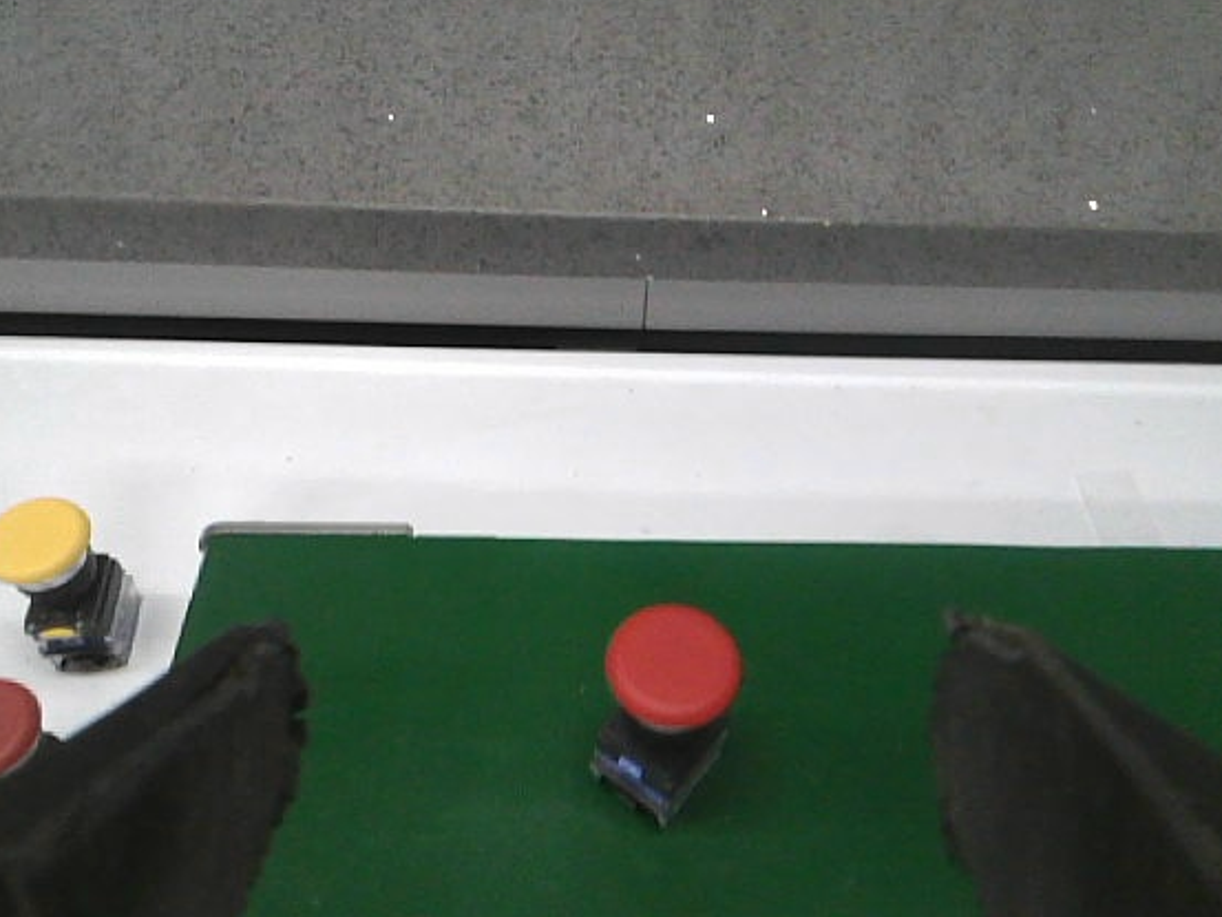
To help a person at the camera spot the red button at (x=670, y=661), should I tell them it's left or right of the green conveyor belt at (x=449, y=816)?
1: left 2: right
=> 2
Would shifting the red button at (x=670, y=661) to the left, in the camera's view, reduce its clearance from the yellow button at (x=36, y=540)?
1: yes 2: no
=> 1
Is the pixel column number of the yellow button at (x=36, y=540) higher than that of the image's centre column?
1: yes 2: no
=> 2
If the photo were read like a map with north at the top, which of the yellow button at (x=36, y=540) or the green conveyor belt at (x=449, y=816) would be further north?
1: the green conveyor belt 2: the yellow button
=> 2
